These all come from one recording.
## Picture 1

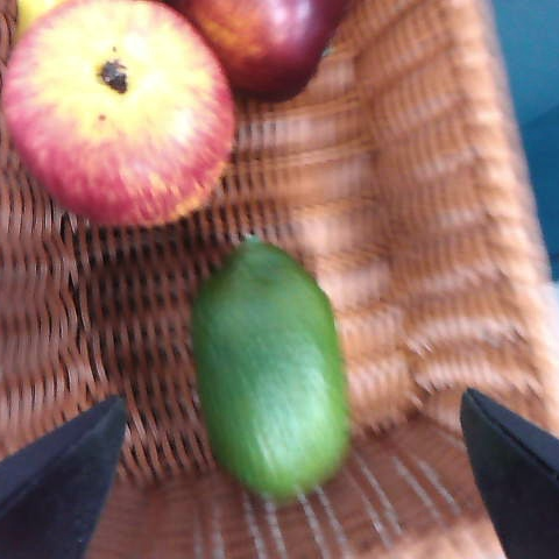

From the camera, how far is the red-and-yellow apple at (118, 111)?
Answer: 15.1 cm from the camera.
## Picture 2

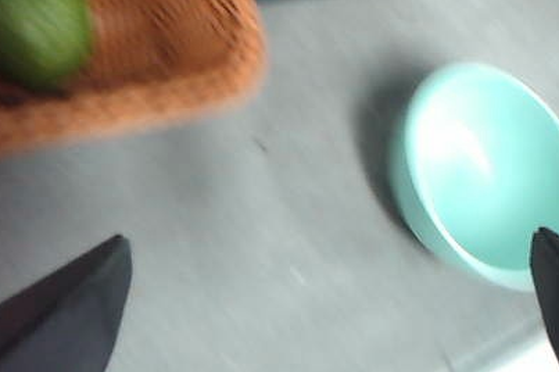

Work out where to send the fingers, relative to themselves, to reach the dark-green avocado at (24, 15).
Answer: The move is 12.6 cm left, 1.2 cm up and 14.7 cm forward.
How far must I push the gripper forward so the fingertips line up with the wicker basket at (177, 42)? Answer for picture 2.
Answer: Estimated 21.7 cm.
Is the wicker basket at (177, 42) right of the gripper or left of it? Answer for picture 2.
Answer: Left.
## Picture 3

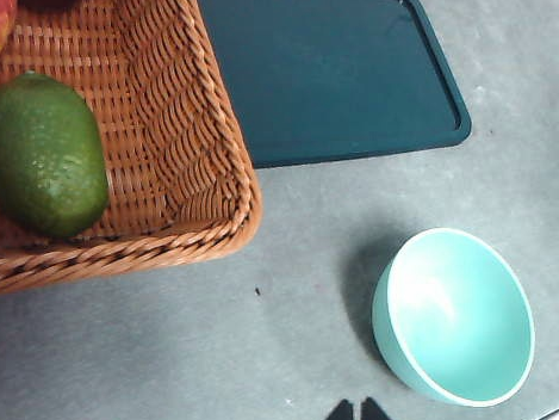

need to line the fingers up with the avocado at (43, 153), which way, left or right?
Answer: Left, as far as I can tell.
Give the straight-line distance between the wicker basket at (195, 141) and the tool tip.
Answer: I'd put it at 24.2 cm.
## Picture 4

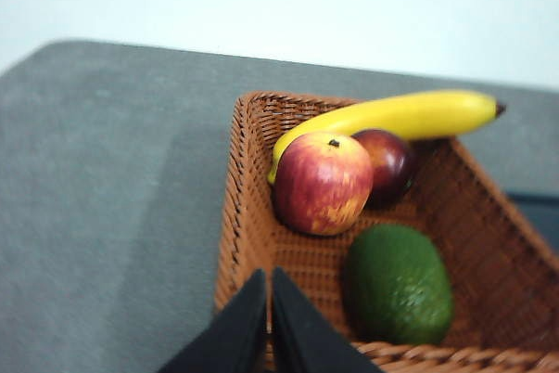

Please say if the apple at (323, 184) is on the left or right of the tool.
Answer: That's right.
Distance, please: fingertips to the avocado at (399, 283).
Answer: 11.5 cm away.
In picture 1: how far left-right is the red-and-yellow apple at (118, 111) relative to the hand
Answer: My estimate is 5.1 cm left.
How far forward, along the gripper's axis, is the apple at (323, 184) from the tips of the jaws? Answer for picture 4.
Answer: 15.7 cm along the approach axis.
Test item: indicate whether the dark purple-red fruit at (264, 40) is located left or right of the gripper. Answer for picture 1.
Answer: That's left.
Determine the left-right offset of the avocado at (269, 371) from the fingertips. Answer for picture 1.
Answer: 0.9 cm left to line up with the avocado at (269, 371).
